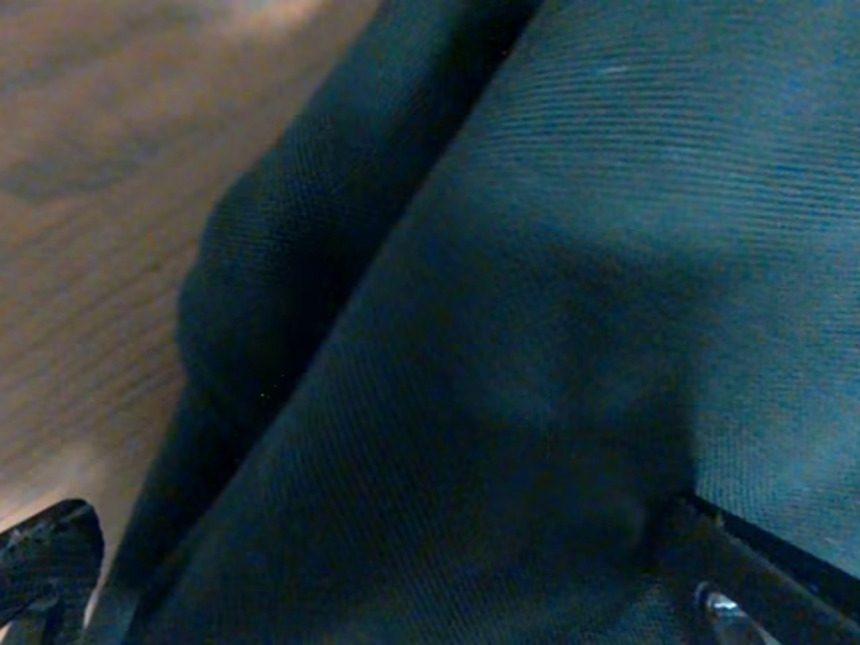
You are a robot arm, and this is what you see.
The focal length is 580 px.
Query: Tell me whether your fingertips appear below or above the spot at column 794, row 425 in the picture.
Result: In the picture, the fingertips are below the spot at column 794, row 425.
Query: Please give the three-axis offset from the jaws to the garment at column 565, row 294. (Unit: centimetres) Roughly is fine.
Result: Move the gripper 3cm to the right, 4cm up and 1cm forward.
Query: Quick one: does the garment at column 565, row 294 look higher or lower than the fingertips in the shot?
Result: In the shot, the garment at column 565, row 294 appears higher than the fingertips.
